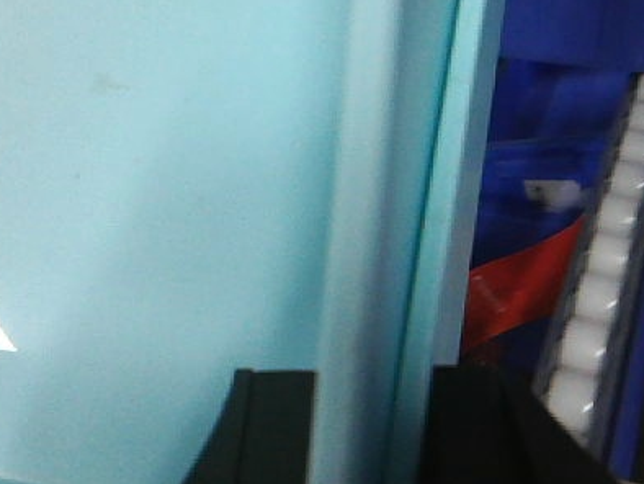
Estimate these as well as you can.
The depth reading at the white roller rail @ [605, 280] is 459 mm.
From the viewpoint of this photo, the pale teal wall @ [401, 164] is 106 mm away.
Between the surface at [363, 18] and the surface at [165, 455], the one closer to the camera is the surface at [363, 18].
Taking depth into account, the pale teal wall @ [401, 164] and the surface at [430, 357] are 26 mm apart.
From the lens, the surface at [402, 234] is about 110 mm away.
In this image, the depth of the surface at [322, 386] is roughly 101 mm.
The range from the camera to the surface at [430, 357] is 109 mm.
